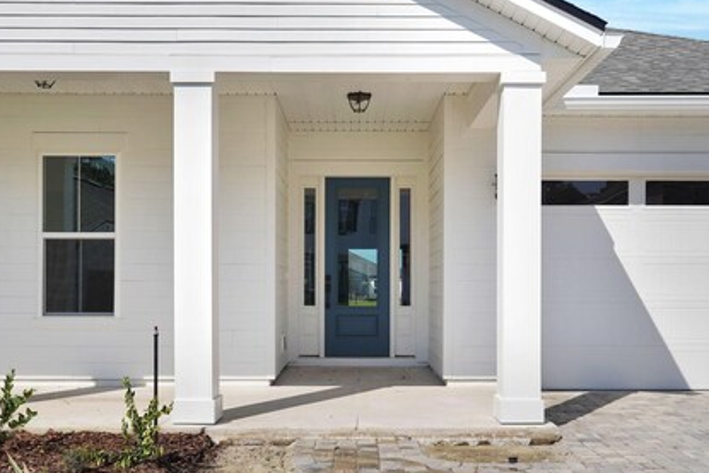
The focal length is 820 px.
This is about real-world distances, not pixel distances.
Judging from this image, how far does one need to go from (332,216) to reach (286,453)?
225 inches

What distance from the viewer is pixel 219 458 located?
618cm

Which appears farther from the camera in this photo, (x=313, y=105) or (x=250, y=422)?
(x=313, y=105)

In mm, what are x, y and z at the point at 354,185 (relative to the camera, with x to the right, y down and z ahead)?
(1, -724, 11719)

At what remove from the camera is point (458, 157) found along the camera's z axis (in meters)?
9.85

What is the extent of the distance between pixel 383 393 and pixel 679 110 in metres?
4.81

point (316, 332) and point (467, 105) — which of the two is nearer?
point (467, 105)

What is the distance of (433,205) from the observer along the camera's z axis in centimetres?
1103

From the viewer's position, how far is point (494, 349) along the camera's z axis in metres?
9.58

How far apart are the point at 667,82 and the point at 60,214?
7.52 metres

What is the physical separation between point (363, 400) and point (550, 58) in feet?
12.4

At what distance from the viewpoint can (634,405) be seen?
858 cm

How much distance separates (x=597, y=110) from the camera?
9.72 metres

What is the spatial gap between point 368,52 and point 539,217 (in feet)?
6.84

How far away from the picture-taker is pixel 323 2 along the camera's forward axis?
731 centimetres

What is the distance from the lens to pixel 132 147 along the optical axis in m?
9.89

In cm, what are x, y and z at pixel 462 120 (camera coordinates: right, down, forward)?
(128, -138, 985)

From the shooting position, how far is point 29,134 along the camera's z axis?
990 cm

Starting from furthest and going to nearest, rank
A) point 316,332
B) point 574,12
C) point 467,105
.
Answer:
point 316,332, point 467,105, point 574,12

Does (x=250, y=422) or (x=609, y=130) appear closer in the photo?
(x=250, y=422)

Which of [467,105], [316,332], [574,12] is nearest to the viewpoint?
[574,12]

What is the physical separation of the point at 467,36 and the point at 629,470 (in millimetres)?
3860

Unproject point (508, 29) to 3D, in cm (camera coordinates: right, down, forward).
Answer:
(135, -180, 727)
